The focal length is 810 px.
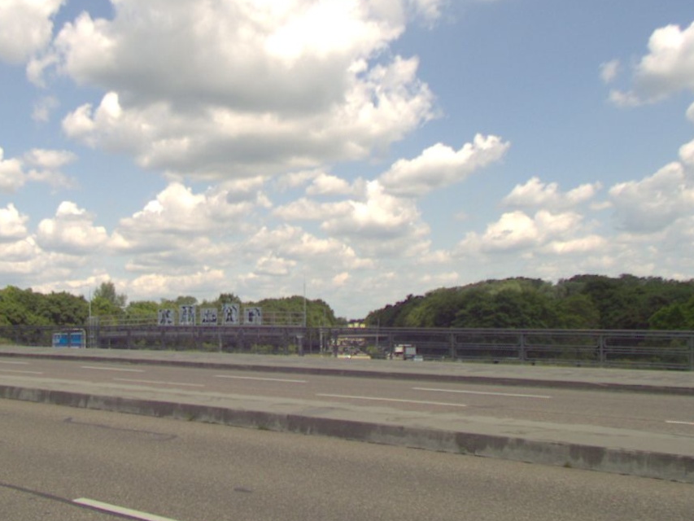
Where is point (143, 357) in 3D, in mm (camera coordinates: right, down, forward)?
(-8060, 3725, 31240)

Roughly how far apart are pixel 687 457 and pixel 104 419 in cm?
674

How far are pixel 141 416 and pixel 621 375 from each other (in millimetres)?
14978

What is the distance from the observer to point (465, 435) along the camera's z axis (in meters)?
8.02

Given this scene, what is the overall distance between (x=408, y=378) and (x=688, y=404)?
25.6 ft

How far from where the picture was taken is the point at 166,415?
10.3 meters

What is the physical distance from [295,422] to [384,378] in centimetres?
1363

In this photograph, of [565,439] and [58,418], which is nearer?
[565,439]

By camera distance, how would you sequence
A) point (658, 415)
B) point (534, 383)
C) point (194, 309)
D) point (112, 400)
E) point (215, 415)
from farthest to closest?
point (194, 309), point (534, 383), point (658, 415), point (112, 400), point (215, 415)

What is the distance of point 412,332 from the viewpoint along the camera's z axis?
27.4m

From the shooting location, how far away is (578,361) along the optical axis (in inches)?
962

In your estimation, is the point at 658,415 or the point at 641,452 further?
the point at 658,415

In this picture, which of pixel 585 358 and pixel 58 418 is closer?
pixel 58 418

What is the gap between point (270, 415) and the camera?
9360 millimetres

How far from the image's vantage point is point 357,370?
23.8 metres

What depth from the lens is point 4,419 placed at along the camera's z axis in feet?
33.7

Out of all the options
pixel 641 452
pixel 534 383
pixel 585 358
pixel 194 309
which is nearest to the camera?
pixel 641 452

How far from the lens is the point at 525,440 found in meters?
7.82

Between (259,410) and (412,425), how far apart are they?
200 cm

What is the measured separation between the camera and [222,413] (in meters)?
9.84

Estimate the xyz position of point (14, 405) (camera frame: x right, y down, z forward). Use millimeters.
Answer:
(-5099, 2164, 11761)

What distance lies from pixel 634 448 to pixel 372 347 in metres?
21.1

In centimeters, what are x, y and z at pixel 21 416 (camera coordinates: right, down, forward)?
(-454, 211, 1069)
